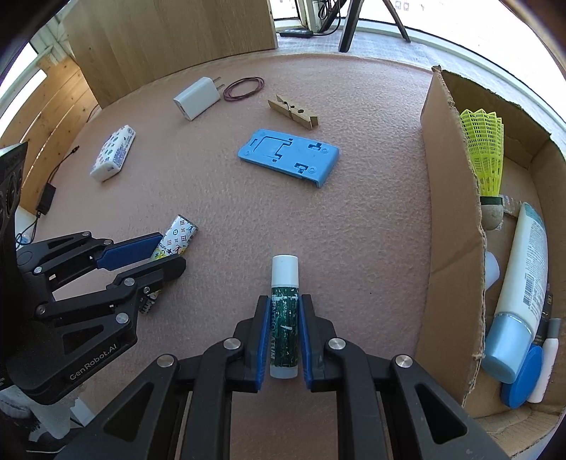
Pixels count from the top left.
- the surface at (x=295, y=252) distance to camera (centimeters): 14.0
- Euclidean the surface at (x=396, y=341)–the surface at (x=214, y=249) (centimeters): 13.7
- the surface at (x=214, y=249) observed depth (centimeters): 15.1
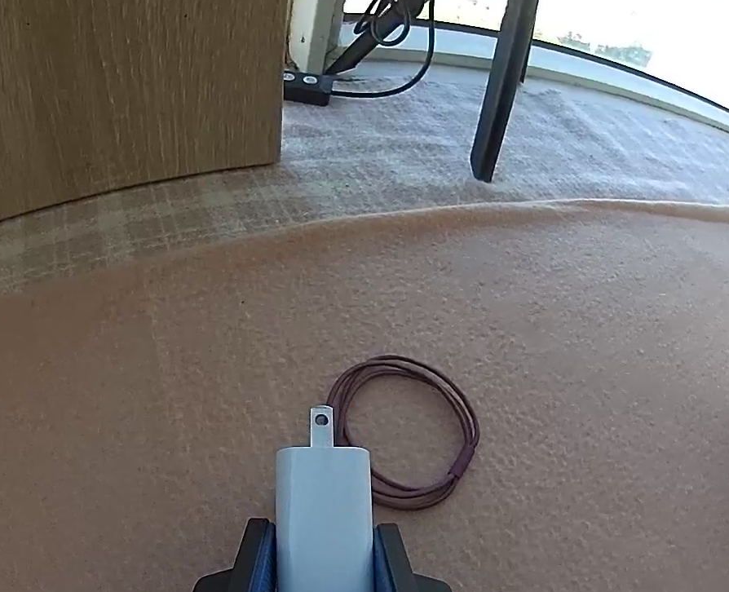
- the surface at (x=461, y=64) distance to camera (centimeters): 39.5
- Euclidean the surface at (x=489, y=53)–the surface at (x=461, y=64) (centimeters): 3.2
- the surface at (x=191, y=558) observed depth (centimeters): 12.2
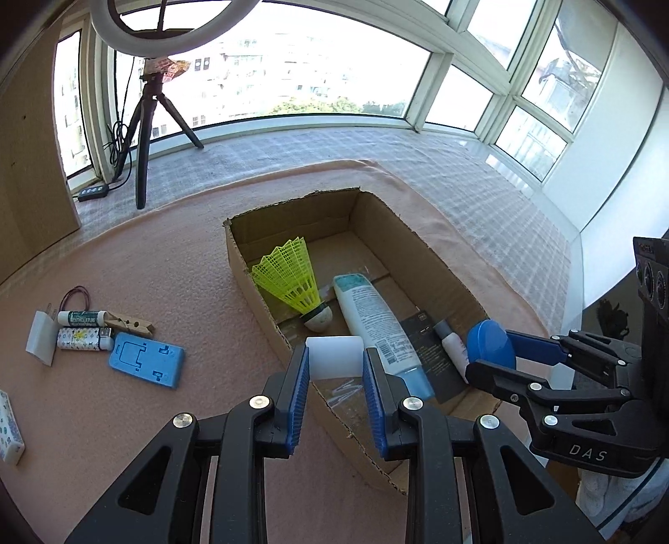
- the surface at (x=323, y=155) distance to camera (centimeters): 46.5
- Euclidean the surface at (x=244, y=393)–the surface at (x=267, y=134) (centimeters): 50.8
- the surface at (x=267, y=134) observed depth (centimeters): 47.5
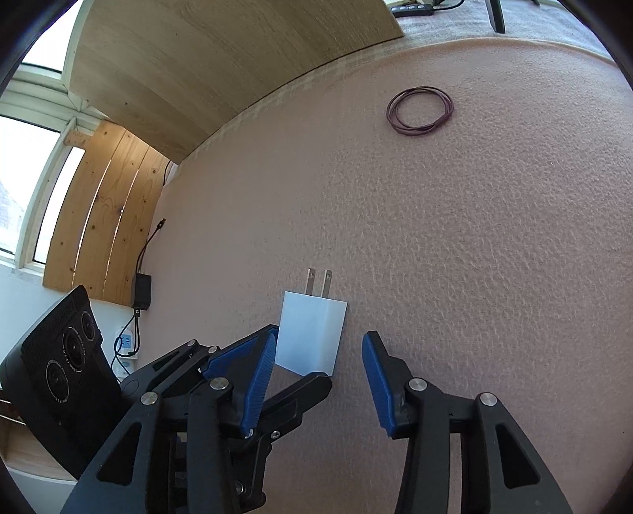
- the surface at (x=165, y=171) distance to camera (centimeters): 52.1
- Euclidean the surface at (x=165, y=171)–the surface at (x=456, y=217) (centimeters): 67.9
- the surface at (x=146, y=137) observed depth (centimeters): 39.2
